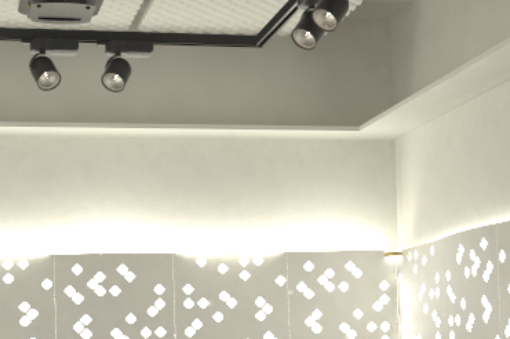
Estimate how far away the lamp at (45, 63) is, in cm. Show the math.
Edge pixels: (50, 38), (50, 90)
Physical size ≈ 19.5 cm
Size in the image = 90 - 38 = 52 px
Focal length ≈ 1220 px
Distance from the camera = focal length · physical size / size in the image = 1220 · 19.5 / 52 = 457.5 cm
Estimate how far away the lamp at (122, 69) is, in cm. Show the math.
Edge pixels: (105, 47), (153, 47)
Physical size ≈ 18.2 cm
Size in the image = 153 - 105 = 48 px
Distance from the camera = focal length · physical size / size in the image = 1220 · 18.2 / 48 = 462.6 cm
